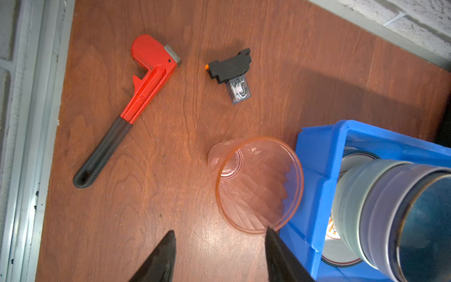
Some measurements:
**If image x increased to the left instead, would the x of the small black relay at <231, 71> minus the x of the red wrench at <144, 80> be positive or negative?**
negative

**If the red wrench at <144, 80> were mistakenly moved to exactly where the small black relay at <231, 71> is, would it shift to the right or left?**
right

